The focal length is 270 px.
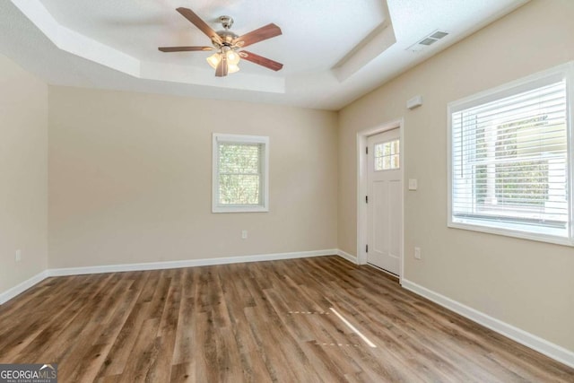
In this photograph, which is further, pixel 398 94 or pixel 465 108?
pixel 398 94

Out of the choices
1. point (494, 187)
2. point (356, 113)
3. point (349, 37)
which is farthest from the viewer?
point (356, 113)

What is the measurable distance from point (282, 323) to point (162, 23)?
3057mm

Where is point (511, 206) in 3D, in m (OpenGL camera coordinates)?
(1.83, -0.12, -2.20)

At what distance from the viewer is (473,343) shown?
6.82 ft

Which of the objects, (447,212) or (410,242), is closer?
(447,212)

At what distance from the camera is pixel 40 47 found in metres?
2.67

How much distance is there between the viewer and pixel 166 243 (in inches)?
159

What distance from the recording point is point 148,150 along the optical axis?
3961mm

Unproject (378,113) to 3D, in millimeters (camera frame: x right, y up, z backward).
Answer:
(1289, 1105, -3809)

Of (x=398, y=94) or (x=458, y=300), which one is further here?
(x=398, y=94)

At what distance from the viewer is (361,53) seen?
3.13m

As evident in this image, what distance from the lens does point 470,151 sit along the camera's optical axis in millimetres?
2543

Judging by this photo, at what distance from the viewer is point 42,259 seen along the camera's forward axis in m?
3.53

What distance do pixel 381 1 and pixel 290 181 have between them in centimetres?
287

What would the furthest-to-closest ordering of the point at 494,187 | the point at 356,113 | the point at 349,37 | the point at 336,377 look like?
1. the point at 356,113
2. the point at 349,37
3. the point at 494,187
4. the point at 336,377

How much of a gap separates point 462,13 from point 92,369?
3770mm

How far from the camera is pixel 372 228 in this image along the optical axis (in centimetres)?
419

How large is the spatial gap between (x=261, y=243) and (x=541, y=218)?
347cm

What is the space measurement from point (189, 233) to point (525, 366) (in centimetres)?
391

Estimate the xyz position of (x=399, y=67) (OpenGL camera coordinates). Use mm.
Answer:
(1316, 1447, -3145)

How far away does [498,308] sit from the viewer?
2.25 m

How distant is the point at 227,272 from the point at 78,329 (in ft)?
6.02
